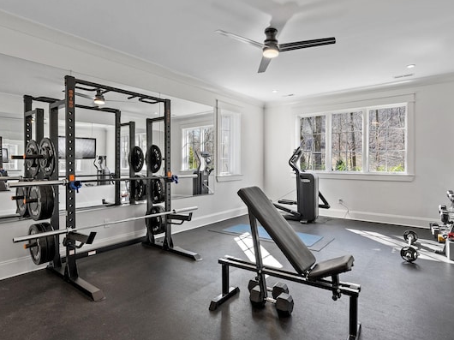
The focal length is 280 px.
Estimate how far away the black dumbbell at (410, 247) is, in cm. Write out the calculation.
Endpoints: (413, 231), (407, 262)
True size ≈ 37.0 cm
Apparent size = √((413 − 407)² + (262 − 231)²) = 32 px
Depth = focal length × true size ÷ apparent size = 280 × 37.0 ÷ 32 = 323.8 cm
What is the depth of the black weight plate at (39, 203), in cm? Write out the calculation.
Endpoints: (40, 185), (40, 220)
True size ≈ 33.2 cm
Apparent size = 220 − 185 = 35 px
Depth = focal length × true size ÷ apparent size = 280 × 33.2 ÷ 35 = 265.6 cm
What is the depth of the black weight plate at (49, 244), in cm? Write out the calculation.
Endpoints: (47, 222), (51, 261)
True size ≈ 38.8 cm
Apparent size = √((51 − 47)² + (261 − 222)²) = 39 px
Depth = focal length × true size ÷ apparent size = 280 × 38.8 ÷ 39 = 278.6 cm
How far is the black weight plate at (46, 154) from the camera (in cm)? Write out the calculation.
Endpoints: (47, 137), (48, 177)
True size ≈ 38.6 cm
Apparent size = √((48 − 47)² + (177 − 137)²) = 40 px
Depth = focal length × true size ÷ apparent size = 280 × 38.6 ÷ 40 = 270.2 cm
